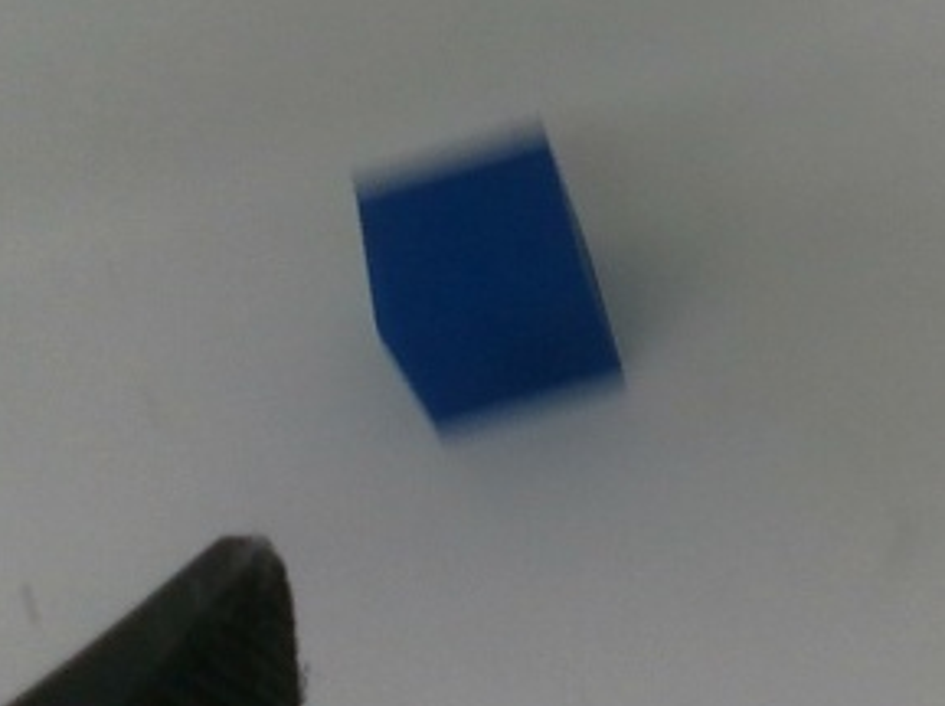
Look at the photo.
The width across the blue cube works out to 0.052 m.
From where the picture was taken, the blue cube is about 0.343 m away.
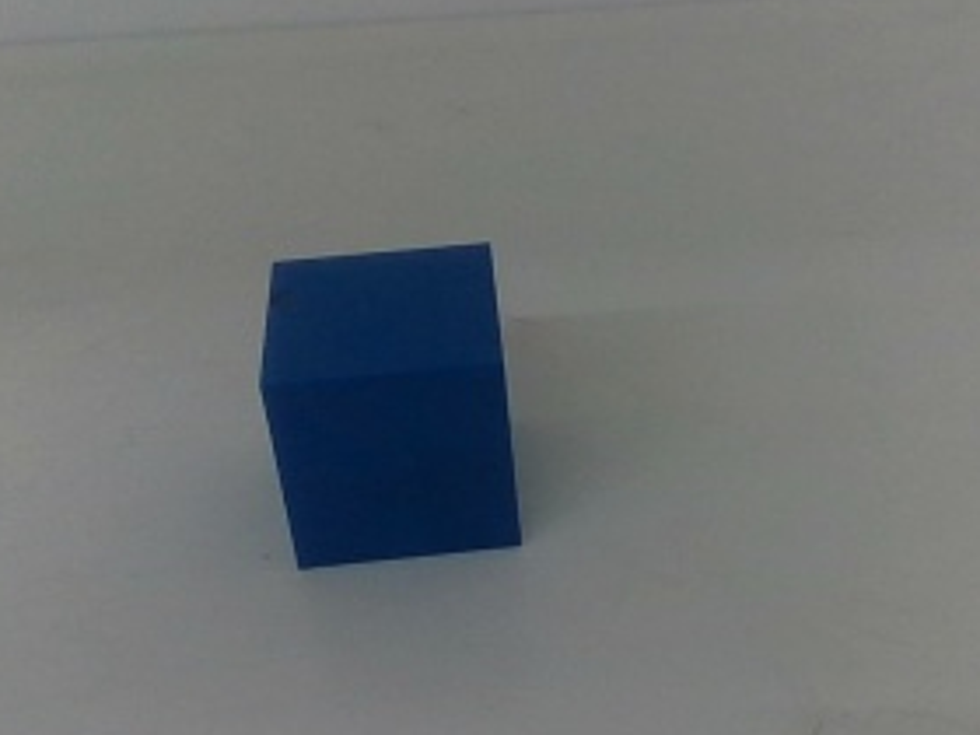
From where the picture was taken, the blue cube is about 0.329 m away.
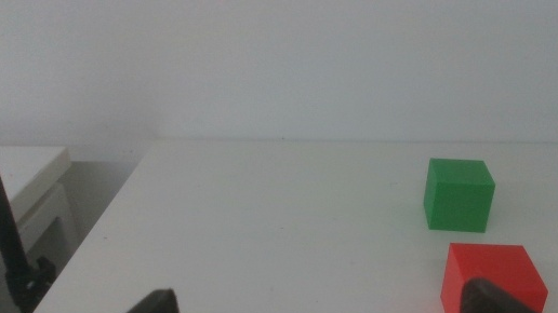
From where the picture was taken, the red cube at pixel x=497, y=262 is about 0.324 m away.
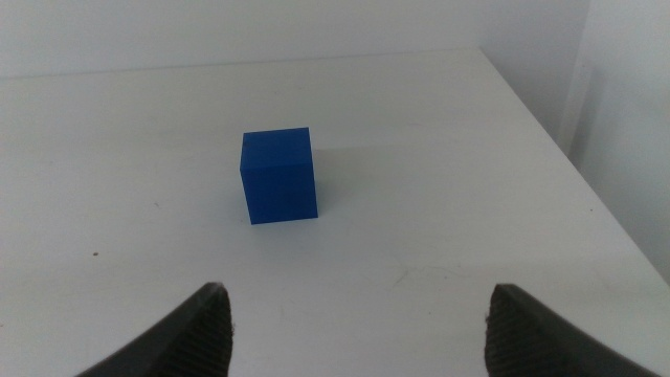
From where the picture was taken, the blue cube is about 0.329 m away.
